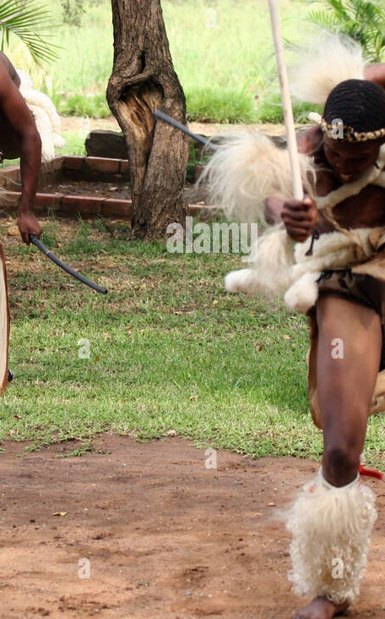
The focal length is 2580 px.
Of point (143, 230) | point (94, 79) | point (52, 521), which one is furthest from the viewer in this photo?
point (94, 79)

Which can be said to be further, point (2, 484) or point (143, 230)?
point (143, 230)

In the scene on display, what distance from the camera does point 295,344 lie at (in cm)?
1661

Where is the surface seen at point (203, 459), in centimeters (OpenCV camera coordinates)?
(5, 68, 1170)

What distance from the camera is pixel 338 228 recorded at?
783 centimetres

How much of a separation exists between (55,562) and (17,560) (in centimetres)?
15

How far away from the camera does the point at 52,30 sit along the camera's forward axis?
4606 cm

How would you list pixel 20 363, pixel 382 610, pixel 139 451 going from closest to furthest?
pixel 382 610
pixel 139 451
pixel 20 363

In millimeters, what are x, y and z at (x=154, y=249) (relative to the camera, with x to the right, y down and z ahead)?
(-324, -502, 21717)

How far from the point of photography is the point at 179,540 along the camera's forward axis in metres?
9.39

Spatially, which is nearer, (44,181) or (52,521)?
(52,521)

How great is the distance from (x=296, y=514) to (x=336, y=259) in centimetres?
78

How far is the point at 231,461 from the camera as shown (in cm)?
1171

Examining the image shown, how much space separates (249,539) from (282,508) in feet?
2.58

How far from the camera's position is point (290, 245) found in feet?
25.8

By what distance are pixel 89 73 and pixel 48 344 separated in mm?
24025

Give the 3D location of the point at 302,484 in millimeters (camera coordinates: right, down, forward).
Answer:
(470, 744, 11006)

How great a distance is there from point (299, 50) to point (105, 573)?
1868mm

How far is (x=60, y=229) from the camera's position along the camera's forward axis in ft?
74.7

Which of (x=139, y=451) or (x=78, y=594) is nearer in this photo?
(x=78, y=594)

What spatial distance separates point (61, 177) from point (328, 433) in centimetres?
1918

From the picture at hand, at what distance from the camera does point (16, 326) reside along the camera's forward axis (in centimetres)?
1736

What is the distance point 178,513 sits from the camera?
1004cm
